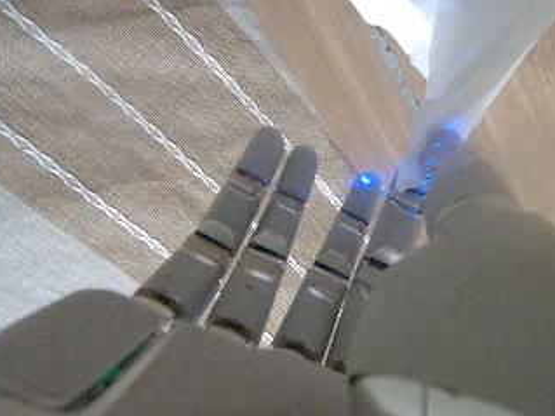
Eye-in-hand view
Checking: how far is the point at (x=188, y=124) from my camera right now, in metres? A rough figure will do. Somewhere near 0.52 m.
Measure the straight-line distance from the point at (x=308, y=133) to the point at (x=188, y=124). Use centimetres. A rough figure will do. Somewhere around 16 cm.
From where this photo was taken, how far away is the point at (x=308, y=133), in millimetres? About 555 mm.
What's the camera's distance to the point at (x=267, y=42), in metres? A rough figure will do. 0.52 m or so.
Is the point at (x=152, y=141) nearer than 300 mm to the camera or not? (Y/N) N
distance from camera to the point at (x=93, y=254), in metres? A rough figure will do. The depth is 0.53 m.
